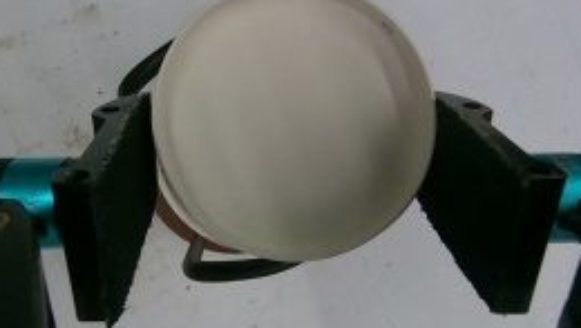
Check which of the spot at <217, 313> and the spot at <99, 248> is farther from the camera. Tell me briefly.

The farther one is the spot at <217, 313>.

Camera distance of the spot at <566, 88>? A rough figure will do. Tell me briefly.

Maybe 13 inches.

Give the depth of the spot at <407, 164> relative to the camera. A rough figure will do. Tell me briefly.

Approximately 4 inches.

I'd like the distance from the camera to the spot at <343, 30>. A rough figure will do. Tell me briefly.

The depth is 4 inches.

